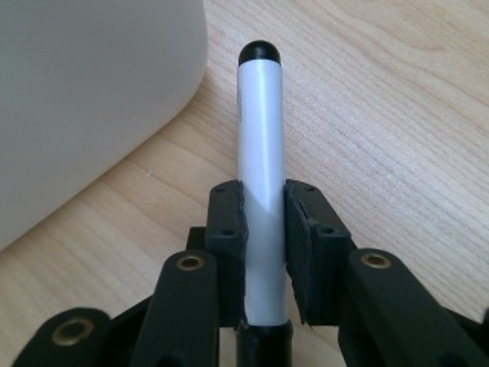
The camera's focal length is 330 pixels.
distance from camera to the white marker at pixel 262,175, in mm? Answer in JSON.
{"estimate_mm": 97}
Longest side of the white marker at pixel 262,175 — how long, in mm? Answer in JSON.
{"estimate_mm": 83}
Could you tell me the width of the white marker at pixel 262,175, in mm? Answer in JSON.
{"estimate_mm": 12}
